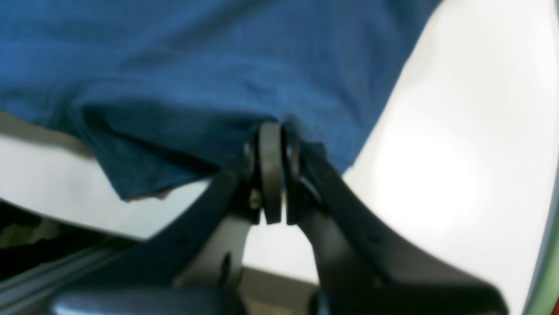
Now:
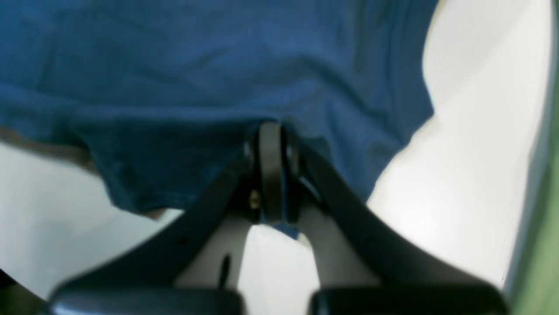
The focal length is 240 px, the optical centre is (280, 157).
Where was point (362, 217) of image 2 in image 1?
on the gripper
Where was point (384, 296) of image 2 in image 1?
on the gripper
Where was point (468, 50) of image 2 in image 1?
out of view
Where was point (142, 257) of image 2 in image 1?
on the gripper
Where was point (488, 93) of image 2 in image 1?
out of view
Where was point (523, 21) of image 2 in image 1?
out of view
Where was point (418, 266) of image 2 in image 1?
on the gripper
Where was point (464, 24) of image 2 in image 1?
out of view
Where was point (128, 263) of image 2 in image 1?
on the gripper
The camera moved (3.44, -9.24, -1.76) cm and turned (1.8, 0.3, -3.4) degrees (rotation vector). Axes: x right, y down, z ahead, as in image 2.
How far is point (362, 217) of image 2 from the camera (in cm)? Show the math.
Match in image 1: it moves with the camera, so can't triangulate
Depth by eye ≈ 6.5 cm
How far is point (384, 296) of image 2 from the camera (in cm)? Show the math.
Match in image 1: it moves with the camera, so can't triangulate
Depth by eye ≈ 4.2 cm
